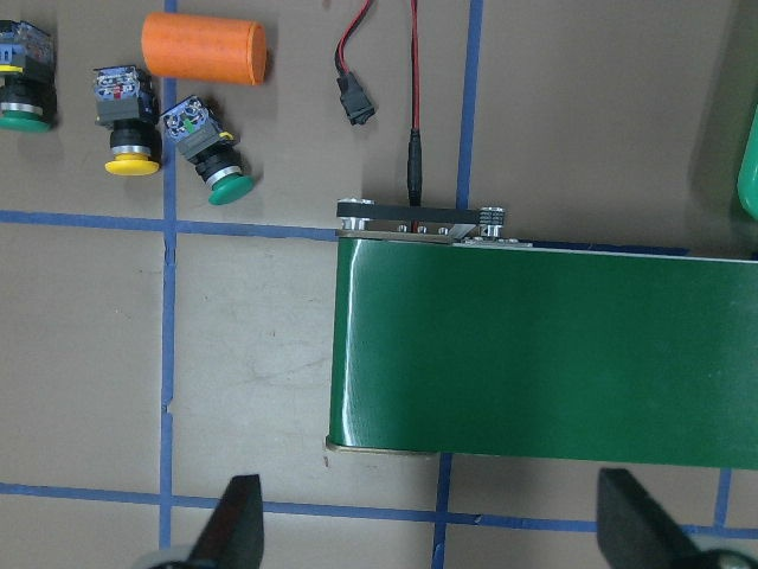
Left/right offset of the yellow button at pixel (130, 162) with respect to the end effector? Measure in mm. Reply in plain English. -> Best guess: 205 mm left.
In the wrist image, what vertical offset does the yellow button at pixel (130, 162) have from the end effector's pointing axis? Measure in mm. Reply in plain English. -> Go 121 mm up.
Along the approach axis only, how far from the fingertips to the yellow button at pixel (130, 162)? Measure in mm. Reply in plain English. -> The yellow button at pixel (130, 162) is 270 mm ahead.
